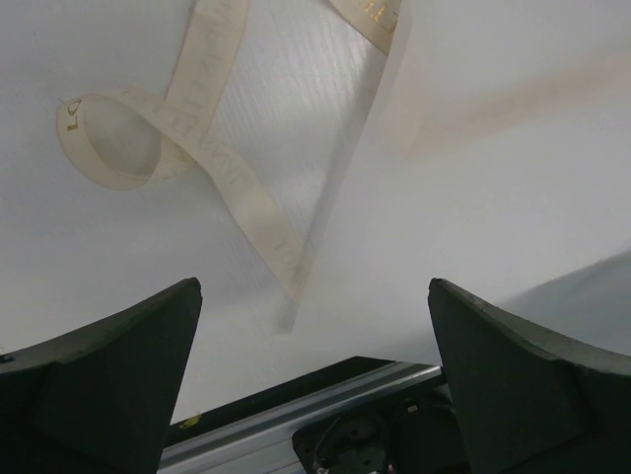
By what amount is the spot at pixel x=112, y=105 deeper than the spot at pixel x=53, y=425? Round it. Answer in a sentence. In this image, the spot at pixel x=112, y=105 is behind the spot at pixel x=53, y=425 by roughly 13 cm.
Report the depth difference of the spot at pixel x=435, y=283 with respect to the spot at pixel x=464, y=344. Round it. Answer in a sentence. The extra depth of the spot at pixel x=435, y=283 over the spot at pixel x=464, y=344 is 3 cm.
Camera-to-spot at pixel x=153, y=73 range? Round it. Answer in a sentence. The scene depth at the spot at pixel x=153, y=73 is 19 cm.
